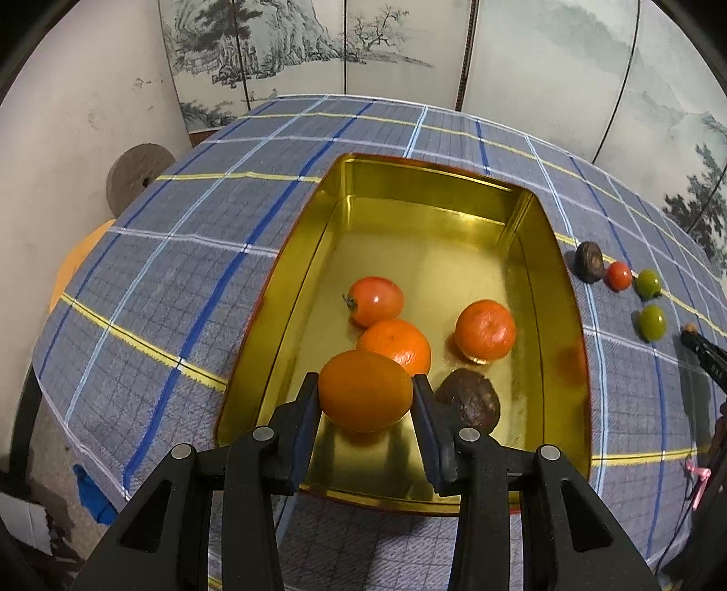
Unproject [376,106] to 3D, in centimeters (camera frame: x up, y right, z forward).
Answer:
(37.7, 2.4, 42.5)

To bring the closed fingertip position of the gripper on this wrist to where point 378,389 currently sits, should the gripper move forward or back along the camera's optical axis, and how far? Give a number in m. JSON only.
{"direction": "back", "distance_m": 0.030}

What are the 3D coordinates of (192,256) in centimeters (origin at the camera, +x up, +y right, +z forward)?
(4.5, -15.2, 21.2)

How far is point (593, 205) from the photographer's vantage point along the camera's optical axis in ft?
0.957

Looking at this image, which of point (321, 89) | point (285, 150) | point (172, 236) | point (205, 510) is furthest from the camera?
point (321, 89)

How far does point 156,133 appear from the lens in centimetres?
98.9

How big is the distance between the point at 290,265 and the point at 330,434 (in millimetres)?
101

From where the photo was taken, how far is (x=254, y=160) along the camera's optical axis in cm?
30.4

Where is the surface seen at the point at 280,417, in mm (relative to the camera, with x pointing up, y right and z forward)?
(-37, -28, 85)

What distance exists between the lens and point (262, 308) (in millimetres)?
132

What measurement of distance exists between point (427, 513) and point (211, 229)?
0.272 metres

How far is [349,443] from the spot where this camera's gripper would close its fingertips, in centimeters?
4.1

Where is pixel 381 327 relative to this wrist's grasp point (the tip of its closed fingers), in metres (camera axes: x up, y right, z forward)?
(0.024, 0.010, 0.015)

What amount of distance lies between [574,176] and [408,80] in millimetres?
675

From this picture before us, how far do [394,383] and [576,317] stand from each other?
0.119 m

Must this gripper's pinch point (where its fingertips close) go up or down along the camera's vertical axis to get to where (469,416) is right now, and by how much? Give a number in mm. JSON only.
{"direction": "down", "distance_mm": 18}

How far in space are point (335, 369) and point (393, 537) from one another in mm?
102

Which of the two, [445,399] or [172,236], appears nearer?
[445,399]

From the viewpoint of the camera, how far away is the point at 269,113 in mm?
413

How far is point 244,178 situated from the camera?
0.916 feet

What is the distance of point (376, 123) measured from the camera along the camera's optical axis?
37.0 cm

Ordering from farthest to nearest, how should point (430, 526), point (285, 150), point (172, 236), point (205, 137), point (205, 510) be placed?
point (205, 137) → point (285, 150) → point (172, 236) → point (430, 526) → point (205, 510)

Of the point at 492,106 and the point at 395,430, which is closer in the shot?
the point at 395,430

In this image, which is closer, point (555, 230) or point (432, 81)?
point (555, 230)

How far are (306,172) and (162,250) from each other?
17.5 cm

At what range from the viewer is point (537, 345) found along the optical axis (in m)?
0.172

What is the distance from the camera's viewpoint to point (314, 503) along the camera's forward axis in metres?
0.121
